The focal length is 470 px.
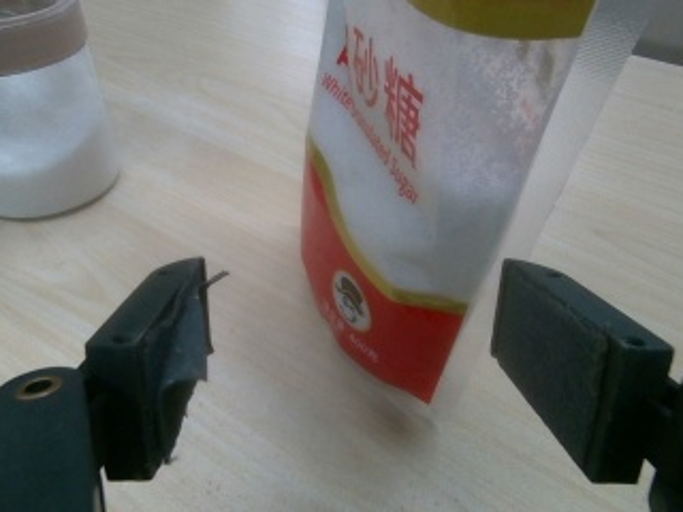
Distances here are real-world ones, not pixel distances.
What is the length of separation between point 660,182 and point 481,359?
0.663 feet

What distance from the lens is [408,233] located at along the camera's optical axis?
12.9cm

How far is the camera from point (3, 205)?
22.0 centimetres

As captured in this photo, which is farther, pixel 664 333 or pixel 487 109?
pixel 664 333

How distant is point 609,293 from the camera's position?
0.761ft

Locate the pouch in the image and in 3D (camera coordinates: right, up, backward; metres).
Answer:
[434, 201], at (0.023, 0.014, -0.118)

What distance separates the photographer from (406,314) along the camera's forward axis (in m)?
0.144

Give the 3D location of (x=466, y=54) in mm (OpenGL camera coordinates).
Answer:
(25, 41, -95)

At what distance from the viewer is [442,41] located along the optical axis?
0.098 metres

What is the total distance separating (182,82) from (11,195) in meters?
0.180

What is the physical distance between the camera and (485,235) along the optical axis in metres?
0.105

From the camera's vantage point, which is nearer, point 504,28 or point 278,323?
point 504,28

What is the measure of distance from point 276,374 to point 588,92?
140mm

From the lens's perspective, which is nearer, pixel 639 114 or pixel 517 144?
pixel 517 144

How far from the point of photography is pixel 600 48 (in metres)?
0.081

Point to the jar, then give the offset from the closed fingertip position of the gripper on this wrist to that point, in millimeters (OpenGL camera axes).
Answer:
[18,118], offset (-143, 67, -81)

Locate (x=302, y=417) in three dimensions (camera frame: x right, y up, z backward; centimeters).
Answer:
(-1.5, -5.9, -16.9)

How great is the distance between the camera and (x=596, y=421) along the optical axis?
2.95 inches

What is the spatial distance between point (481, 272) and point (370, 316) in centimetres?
5.4
